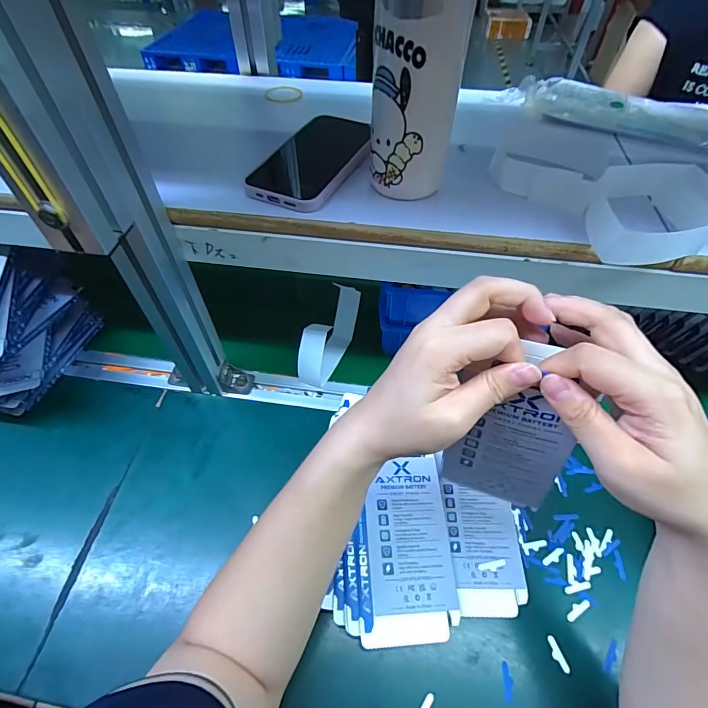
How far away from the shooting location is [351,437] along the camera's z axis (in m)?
0.252

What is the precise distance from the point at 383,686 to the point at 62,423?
0.437m

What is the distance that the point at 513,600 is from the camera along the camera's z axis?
364mm

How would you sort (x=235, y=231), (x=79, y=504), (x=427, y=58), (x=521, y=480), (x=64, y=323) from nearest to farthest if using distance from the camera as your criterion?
(x=427, y=58) → (x=521, y=480) → (x=235, y=231) → (x=79, y=504) → (x=64, y=323)

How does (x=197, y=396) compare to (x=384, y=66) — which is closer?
(x=384, y=66)

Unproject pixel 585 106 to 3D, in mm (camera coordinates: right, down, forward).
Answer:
(249, -266, 431)

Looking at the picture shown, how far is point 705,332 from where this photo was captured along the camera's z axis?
48.6 centimetres

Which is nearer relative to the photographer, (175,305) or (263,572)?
(263,572)

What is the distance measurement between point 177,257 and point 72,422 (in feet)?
0.876

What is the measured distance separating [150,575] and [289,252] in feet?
1.087

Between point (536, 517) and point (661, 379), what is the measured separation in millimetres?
269

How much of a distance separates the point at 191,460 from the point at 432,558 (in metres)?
0.271

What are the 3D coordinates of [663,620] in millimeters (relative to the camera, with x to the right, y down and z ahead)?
(187, 161, 244)

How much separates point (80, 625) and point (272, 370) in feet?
1.688

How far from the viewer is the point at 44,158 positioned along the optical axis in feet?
0.730

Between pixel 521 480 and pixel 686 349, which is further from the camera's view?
pixel 686 349

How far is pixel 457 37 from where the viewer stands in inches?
10.51

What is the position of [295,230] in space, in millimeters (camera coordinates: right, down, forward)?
(-49, -103, 334)

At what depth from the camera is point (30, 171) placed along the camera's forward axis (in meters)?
0.225

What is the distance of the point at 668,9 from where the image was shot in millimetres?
698

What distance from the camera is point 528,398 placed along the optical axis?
24.6 cm

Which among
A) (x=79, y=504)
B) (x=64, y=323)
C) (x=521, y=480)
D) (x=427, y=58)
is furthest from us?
(x=64, y=323)

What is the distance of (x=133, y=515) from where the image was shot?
0.411 meters
